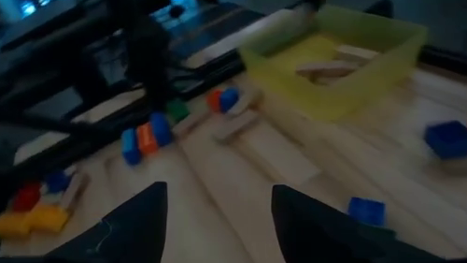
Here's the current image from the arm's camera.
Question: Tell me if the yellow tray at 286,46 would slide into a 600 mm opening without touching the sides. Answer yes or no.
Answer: yes

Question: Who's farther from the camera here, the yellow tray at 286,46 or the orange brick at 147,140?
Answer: the yellow tray

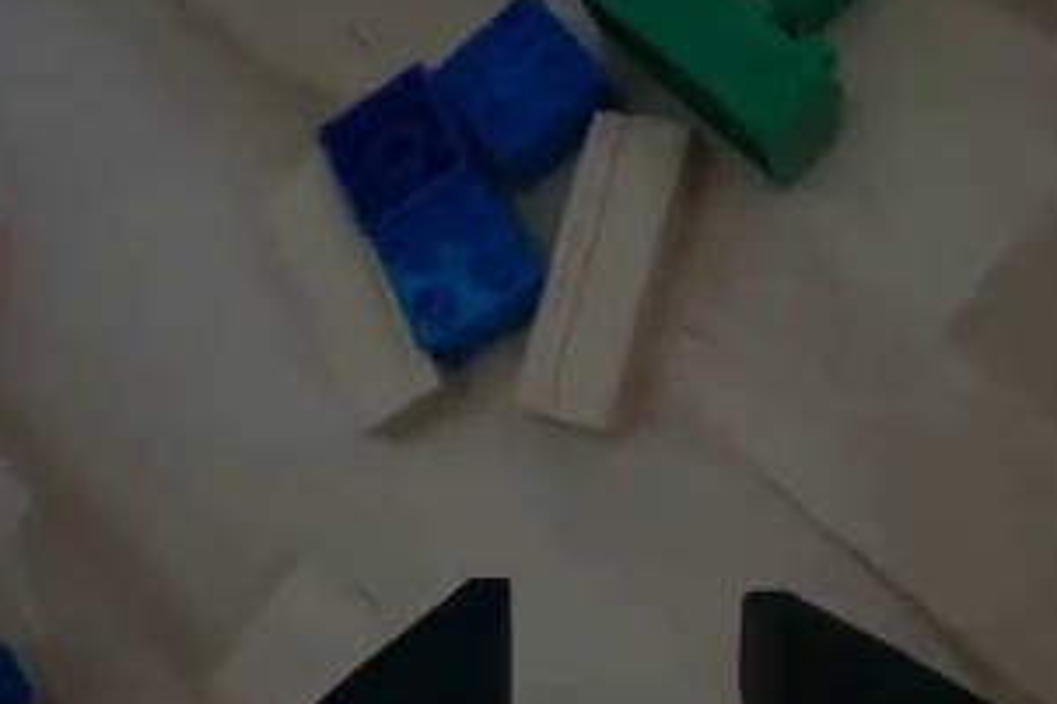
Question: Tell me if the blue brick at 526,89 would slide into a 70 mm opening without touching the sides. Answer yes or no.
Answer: yes

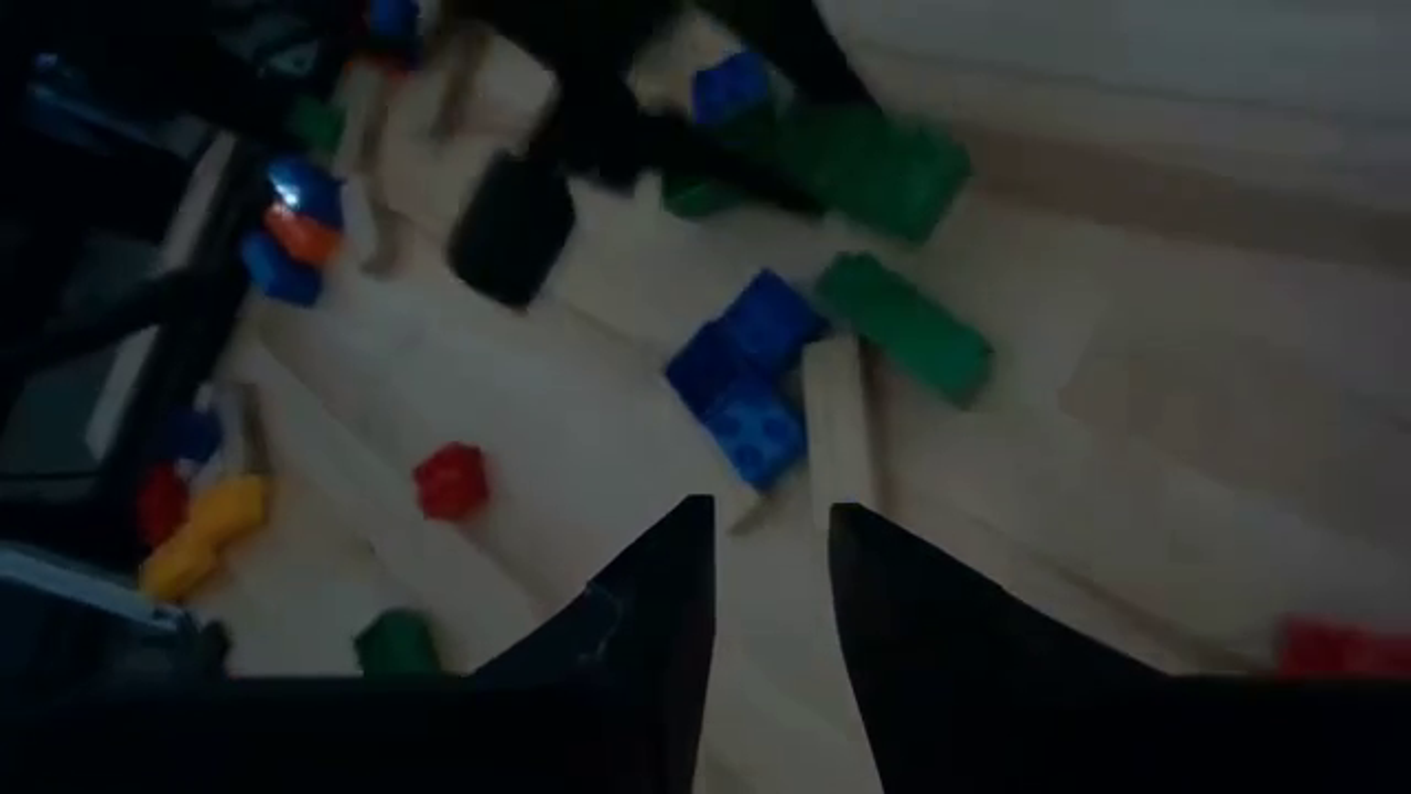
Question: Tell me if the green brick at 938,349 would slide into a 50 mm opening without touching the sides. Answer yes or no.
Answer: yes

